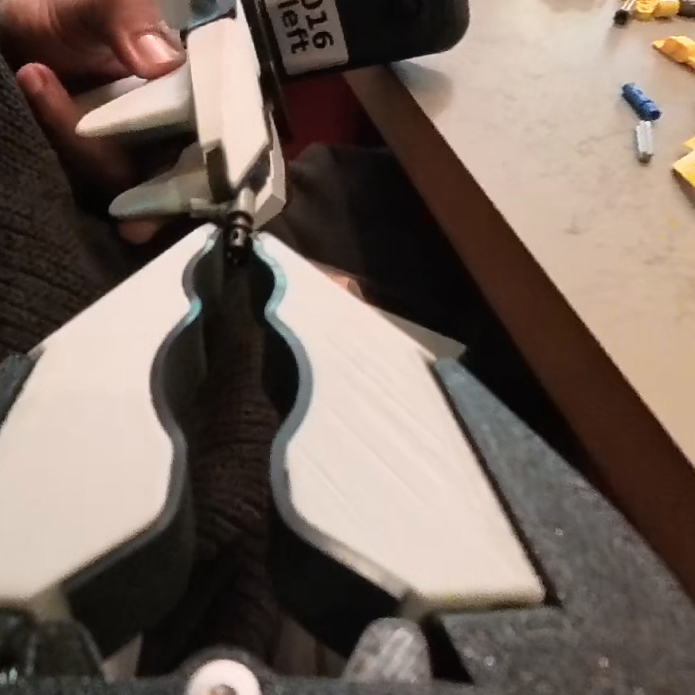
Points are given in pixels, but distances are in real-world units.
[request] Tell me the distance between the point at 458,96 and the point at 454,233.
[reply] about 0.065 meters
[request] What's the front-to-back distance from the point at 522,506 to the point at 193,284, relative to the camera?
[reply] about 0.032 meters
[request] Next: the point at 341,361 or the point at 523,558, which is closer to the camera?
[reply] the point at 523,558
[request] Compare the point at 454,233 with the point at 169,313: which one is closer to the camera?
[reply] the point at 169,313
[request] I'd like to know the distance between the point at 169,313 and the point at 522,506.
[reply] about 0.058 meters
